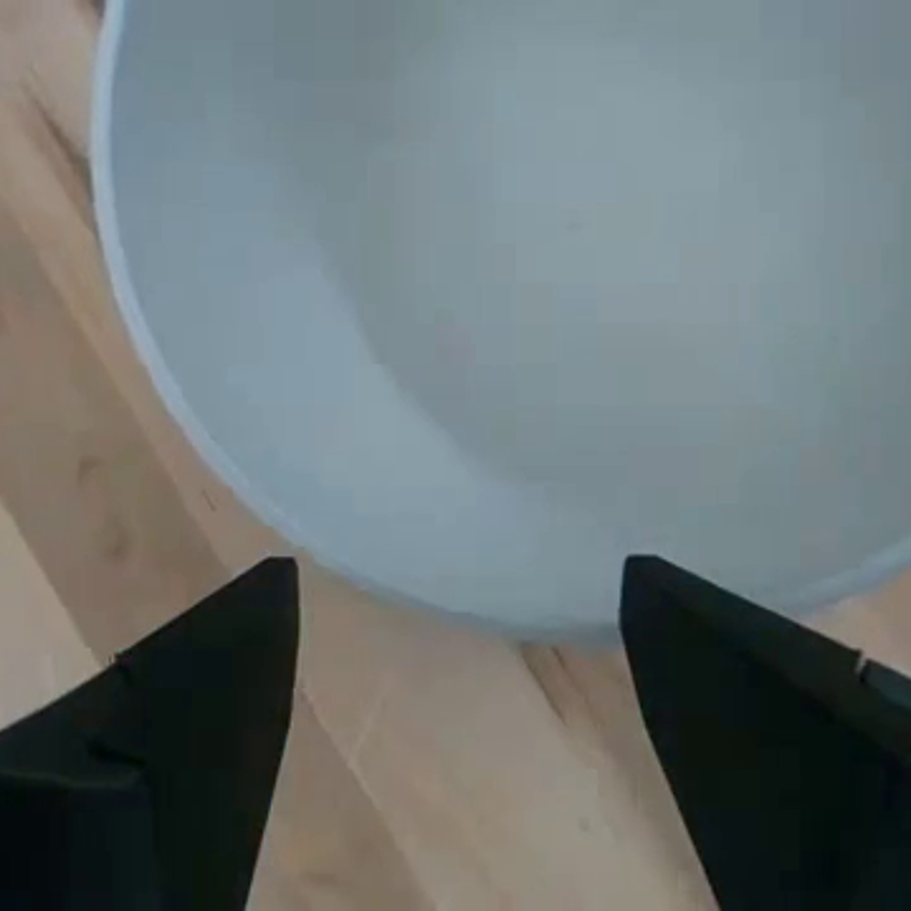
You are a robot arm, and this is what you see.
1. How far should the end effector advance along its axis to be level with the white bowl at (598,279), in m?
0.104
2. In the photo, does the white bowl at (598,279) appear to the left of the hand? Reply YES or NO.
NO
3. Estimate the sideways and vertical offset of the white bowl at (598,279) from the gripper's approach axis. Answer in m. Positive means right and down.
[0.038, -0.027]
